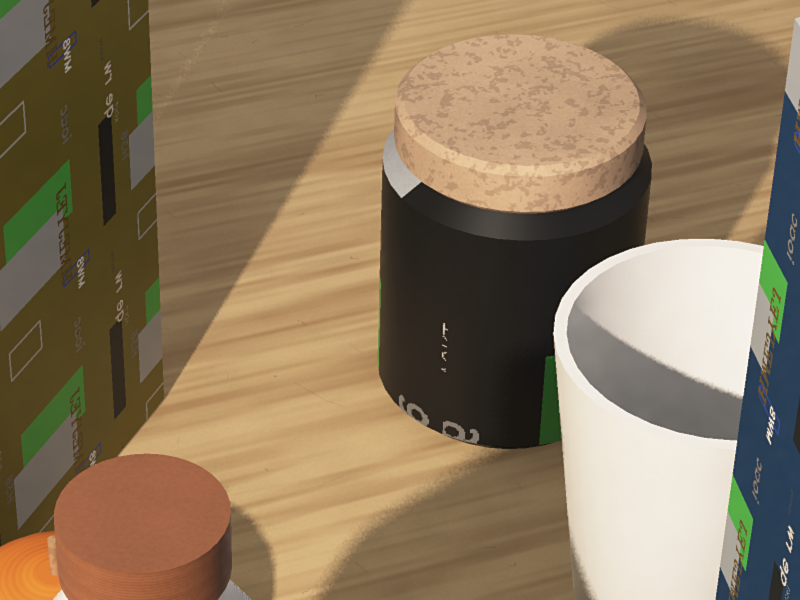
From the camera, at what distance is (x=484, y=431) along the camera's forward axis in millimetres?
716

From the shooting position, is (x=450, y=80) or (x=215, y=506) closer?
(x=215, y=506)

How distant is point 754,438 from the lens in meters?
0.562

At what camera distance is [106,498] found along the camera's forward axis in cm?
44.9

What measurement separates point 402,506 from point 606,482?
111mm

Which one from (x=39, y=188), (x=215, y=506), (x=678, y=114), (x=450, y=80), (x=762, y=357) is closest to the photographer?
(x=215, y=506)

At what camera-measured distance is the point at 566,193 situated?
67.2cm

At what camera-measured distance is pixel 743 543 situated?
0.578m

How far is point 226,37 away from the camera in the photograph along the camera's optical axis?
89.1 cm

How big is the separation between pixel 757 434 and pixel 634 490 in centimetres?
5.0

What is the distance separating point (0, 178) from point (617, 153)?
0.532ft

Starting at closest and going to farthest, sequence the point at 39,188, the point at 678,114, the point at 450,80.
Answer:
1. the point at 39,188
2. the point at 450,80
3. the point at 678,114

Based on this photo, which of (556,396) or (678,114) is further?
(678,114)

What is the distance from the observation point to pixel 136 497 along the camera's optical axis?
450 millimetres

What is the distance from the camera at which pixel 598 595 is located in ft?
2.096

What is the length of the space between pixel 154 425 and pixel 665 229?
179 mm

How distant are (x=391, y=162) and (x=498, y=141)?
0.036 meters

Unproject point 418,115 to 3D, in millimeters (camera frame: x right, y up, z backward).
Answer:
(5, 48, -684)

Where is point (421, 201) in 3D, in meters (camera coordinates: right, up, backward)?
(0.006, 0.026, -0.685)

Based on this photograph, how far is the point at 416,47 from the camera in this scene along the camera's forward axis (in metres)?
0.889

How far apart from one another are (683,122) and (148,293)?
22.5 cm

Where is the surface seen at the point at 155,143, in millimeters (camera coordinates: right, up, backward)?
(-78, 50, -840)

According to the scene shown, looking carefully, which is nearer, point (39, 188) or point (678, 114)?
point (39, 188)
